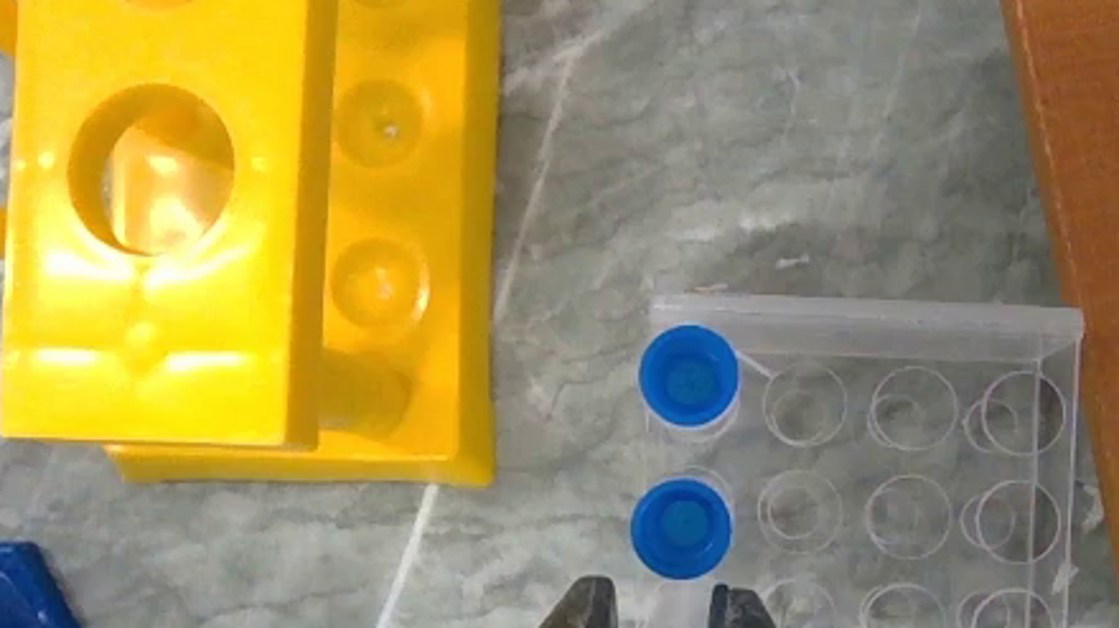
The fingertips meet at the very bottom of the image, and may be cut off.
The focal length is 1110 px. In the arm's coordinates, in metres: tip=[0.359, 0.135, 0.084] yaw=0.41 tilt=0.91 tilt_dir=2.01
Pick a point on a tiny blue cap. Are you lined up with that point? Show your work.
Tiny blue cap: at (690, 367)
Spot straight below the gripper: (671, 616)
Offset right in the picture ≈ 0.004 m
Offset up in the picture ≈ 0.032 m
Picture right, in the arm's axes = (cos(yaw), sin(yaw)) = (cos(0.41), sin(0.41)) = (0.917, 0.399)
Picture up, in the arm's axes = (-sin(yaw), cos(yaw)) = (-0.399, 0.917)
Move = offset right × picture right + offset up × picture up = 0.004 × (0.917, 0.399) + 0.032 × (-0.399, 0.917) = (-0.009, 0.031) m
Goal = tip + move = (0.359, 0.135) + (-0.009, 0.031) = (0.350, 0.166) m
Length of the move = √((-0.009)² + 0.031²) = 0.032 m
Lined up (within 0.02 m)? 0.032 ≥ 0.02, so no
